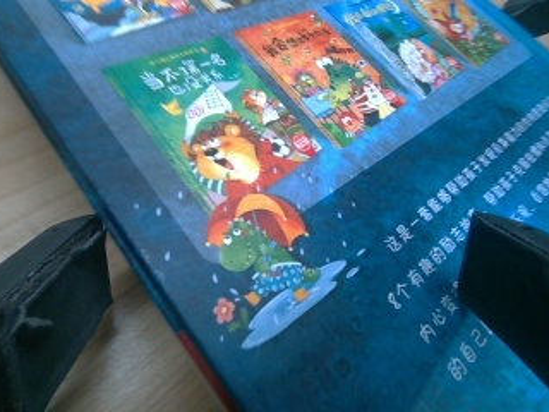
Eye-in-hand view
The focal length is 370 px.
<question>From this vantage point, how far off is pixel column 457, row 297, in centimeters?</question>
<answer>I'd estimate 9.6 cm.</answer>
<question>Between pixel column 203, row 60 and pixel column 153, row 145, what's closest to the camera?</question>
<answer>The closer one is pixel column 153, row 145.</answer>
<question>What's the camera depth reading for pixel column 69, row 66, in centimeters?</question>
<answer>It's about 9.1 cm away.</answer>
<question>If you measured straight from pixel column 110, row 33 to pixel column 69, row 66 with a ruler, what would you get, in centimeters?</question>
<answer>Somewhere around 1.7 cm.</answer>
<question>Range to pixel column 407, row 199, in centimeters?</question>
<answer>10.6 cm.</answer>
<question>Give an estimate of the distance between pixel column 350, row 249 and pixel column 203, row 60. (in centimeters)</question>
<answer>Roughly 6.8 cm in a straight line.</answer>
